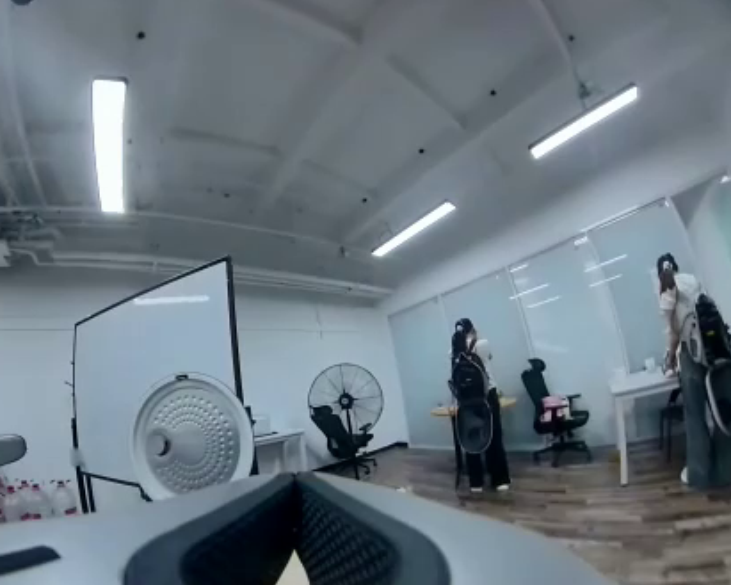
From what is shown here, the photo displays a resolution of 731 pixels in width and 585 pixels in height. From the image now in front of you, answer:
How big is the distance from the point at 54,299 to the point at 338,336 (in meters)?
3.969

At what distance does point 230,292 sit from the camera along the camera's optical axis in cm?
88.8

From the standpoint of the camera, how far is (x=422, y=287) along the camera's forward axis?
453.9cm

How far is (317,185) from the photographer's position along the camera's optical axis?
352.7cm

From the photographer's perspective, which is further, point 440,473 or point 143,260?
point 440,473

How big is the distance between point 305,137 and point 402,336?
3354 mm

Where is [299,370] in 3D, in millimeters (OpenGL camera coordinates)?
(-892, -1080, -3526)

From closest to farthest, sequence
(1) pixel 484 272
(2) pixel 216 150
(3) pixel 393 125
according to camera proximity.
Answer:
(2) pixel 216 150 → (3) pixel 393 125 → (1) pixel 484 272

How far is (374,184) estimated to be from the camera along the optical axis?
3.772 meters

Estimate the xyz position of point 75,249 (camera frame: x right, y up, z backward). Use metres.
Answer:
(-3.152, 0.673, -1.953)

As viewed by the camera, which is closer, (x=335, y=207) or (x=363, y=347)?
(x=335, y=207)

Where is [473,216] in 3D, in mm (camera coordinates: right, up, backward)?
(1609, 1140, -4031)

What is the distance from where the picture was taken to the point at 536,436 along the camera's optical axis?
2.898 m

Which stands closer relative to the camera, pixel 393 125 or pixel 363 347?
pixel 393 125

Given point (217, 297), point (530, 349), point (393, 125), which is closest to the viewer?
point (217, 297)

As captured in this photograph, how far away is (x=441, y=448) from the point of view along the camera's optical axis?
374.6cm

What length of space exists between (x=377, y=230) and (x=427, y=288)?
1.223 m

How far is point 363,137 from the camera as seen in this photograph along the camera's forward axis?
3.021m

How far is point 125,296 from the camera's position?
7.820ft

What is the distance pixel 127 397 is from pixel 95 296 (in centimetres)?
249.5

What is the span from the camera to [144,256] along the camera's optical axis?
7.399 ft

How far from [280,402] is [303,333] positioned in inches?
43.18

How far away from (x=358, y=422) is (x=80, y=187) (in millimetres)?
4075
